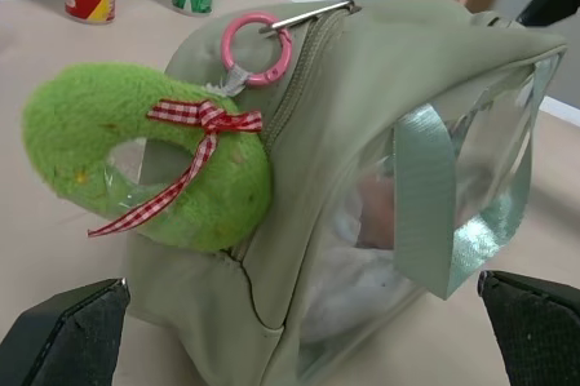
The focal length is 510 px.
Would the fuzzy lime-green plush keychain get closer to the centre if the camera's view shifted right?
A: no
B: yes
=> A
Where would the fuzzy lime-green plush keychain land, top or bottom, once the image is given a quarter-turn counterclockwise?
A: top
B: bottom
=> B
